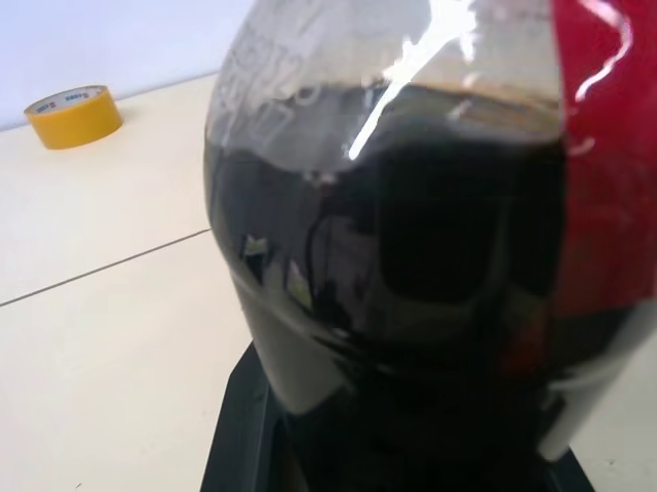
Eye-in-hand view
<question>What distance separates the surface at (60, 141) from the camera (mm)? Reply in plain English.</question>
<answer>Relative to the camera, the surface at (60, 141) sits at a depth of 384 millimeters.</answer>
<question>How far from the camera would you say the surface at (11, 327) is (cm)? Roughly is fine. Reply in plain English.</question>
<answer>From where the picture was taken, the surface at (11, 327) is about 20 centimeters away.</answer>
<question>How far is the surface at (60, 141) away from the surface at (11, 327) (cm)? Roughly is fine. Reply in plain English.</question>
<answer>The estimated distance from the surface at (11, 327) to the surface at (60, 141) is 25 centimeters.</answer>
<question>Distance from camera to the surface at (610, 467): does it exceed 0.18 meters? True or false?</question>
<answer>false</answer>
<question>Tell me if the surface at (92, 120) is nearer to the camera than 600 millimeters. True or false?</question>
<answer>true</answer>
